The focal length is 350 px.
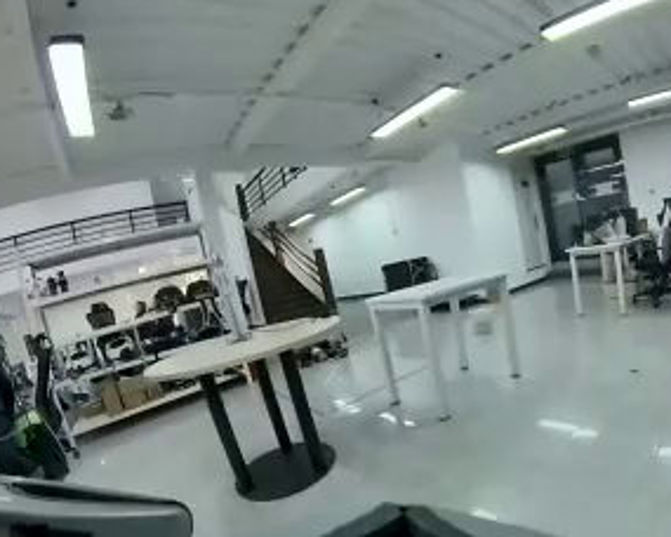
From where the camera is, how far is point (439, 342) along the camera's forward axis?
363.4 centimetres

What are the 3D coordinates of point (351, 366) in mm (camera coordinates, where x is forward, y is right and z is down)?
(3541, 152, 992)

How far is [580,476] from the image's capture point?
101.2 centimetres

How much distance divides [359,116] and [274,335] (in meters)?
3.483

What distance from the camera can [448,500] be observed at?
1.156 m

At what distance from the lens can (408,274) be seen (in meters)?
5.604

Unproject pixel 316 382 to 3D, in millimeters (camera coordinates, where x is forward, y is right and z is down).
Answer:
(3279, -199, 1072)

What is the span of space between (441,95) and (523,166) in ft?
10.406

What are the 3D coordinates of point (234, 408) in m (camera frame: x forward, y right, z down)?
(3.112, -0.962, 1.249)

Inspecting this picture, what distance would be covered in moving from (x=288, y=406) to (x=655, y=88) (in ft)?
18.635

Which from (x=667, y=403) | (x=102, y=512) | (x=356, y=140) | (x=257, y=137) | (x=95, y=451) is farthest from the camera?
(x=356, y=140)

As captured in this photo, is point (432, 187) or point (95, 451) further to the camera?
point (432, 187)

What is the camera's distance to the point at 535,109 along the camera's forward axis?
15.182 ft

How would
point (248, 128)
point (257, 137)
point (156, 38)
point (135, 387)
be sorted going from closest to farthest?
1. point (156, 38)
2. point (135, 387)
3. point (248, 128)
4. point (257, 137)

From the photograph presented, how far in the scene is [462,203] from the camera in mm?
5189

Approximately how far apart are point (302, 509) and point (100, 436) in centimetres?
292.1

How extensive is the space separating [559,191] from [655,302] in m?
2.936

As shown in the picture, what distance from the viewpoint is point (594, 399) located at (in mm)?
1537

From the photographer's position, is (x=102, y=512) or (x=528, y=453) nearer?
(x=102, y=512)

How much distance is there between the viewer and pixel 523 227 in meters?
5.482

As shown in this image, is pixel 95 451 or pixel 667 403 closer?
pixel 667 403

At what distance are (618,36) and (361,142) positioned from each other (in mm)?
3538

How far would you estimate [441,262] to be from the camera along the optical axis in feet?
18.063
